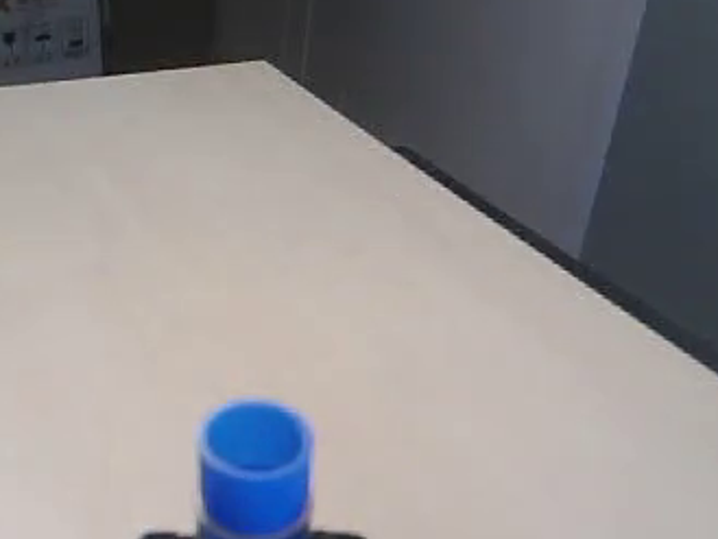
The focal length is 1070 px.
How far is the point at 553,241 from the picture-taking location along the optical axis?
1.069m

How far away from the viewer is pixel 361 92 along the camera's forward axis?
1358 millimetres

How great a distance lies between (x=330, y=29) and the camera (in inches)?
55.05

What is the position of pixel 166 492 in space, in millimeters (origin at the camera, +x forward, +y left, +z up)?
(377, 69, -80)

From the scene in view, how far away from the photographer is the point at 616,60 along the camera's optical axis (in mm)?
953

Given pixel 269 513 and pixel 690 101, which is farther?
pixel 690 101

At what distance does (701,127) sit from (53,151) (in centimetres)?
51.8

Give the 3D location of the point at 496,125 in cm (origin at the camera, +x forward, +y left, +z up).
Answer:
(112.2, -13.8, 14.6)

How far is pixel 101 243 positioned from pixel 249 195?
98 mm

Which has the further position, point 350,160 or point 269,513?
point 350,160

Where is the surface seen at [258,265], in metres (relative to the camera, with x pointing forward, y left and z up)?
(0.529, 0.050, 0.002)

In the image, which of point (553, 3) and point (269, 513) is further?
point (553, 3)

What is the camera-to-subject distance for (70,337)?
1.494 ft

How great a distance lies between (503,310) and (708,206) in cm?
43.0

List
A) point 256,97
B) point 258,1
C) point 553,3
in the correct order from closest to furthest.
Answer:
point 256,97, point 553,3, point 258,1

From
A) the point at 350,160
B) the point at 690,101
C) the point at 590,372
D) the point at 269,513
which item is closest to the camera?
the point at 269,513

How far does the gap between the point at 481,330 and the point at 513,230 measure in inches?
22.73

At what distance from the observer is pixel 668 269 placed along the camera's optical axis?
94.0cm

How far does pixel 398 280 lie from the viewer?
1.746 feet

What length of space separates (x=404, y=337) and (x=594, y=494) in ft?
0.385

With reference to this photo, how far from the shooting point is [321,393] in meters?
0.442

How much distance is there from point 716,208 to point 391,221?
395mm

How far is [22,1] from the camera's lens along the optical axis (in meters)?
1.346
